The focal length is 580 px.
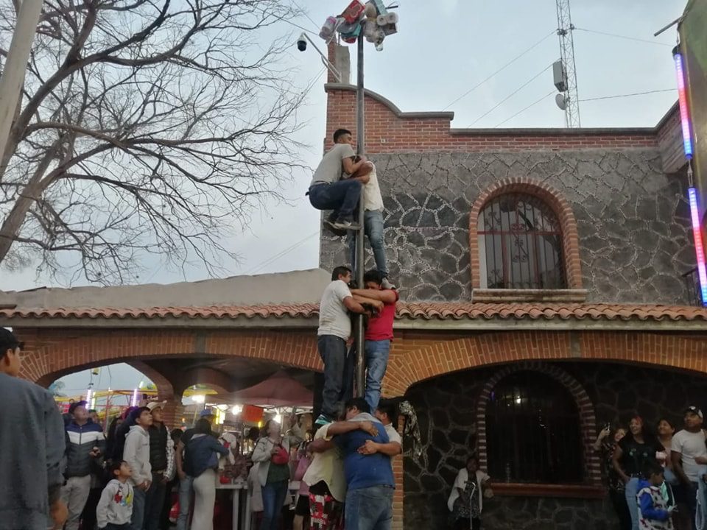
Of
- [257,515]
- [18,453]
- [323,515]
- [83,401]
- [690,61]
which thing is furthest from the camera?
[690,61]

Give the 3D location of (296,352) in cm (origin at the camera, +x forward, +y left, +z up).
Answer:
(845, 84, -129)

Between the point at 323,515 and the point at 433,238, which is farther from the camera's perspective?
the point at 433,238

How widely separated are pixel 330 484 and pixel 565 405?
683 centimetres

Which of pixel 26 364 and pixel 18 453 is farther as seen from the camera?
pixel 26 364

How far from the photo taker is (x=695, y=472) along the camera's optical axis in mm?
7066

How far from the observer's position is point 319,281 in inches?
414

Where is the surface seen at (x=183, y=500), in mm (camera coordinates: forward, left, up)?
(7723, 2280, -3156)

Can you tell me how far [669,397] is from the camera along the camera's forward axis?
32.6ft

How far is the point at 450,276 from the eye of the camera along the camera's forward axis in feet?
36.7

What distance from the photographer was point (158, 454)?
24.7ft

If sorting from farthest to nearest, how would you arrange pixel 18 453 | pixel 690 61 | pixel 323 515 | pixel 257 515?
pixel 690 61
pixel 257 515
pixel 323 515
pixel 18 453

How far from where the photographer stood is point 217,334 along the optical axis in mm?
8672

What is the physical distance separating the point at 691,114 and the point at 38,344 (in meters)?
11.9

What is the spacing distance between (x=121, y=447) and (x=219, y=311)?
7.35 feet

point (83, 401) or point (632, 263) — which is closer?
point (83, 401)

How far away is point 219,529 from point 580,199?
887 cm

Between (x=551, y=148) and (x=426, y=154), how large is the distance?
258 cm

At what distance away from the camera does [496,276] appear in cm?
1123

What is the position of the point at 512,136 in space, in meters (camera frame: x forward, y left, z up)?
(12.02, -3.30, 2.68)

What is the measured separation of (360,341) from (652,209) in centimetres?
890

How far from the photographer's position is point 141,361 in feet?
37.4

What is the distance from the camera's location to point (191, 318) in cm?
830
